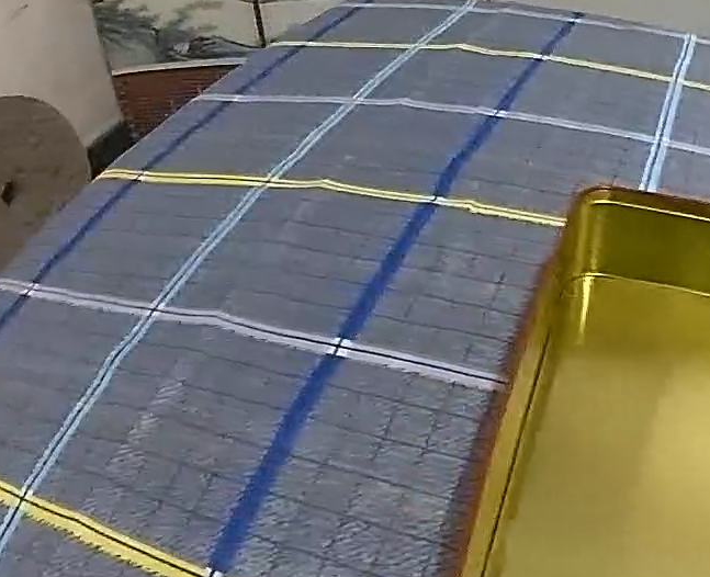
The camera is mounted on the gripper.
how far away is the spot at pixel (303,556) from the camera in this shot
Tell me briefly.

About 8.3 inches from the camera.

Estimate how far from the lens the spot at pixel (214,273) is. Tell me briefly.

13.3 inches or so.

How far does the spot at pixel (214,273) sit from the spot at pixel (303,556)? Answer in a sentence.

I'd say 6.6 inches.

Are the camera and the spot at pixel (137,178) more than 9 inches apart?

Yes

